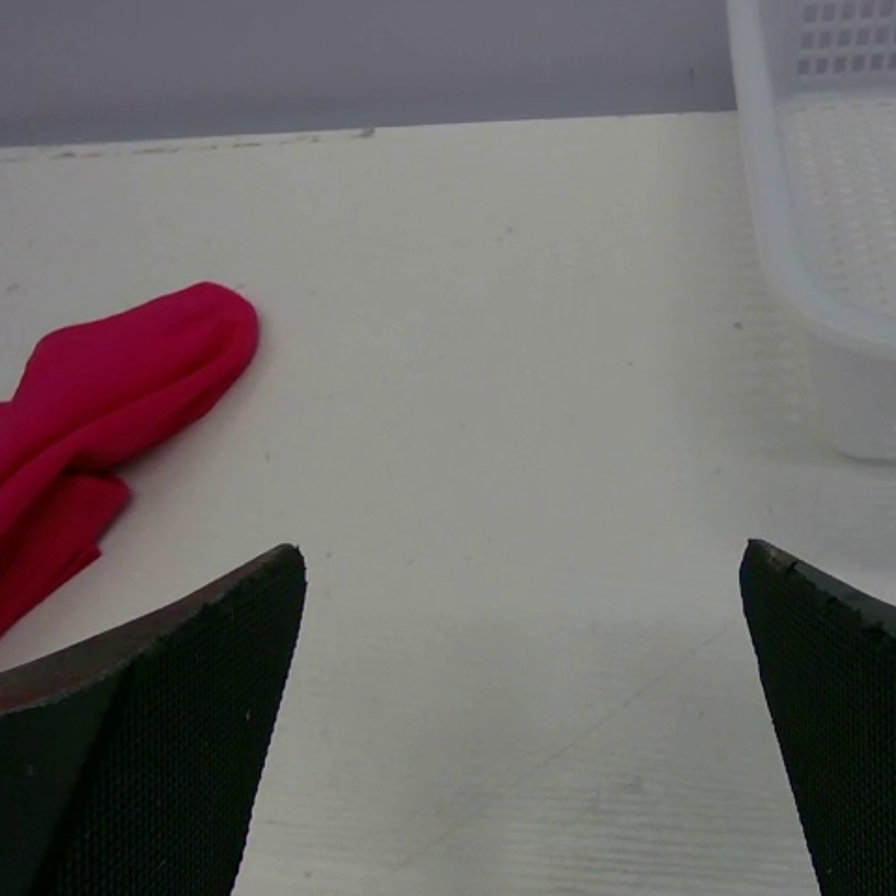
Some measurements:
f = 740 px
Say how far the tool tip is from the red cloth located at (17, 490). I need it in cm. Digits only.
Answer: 23.9
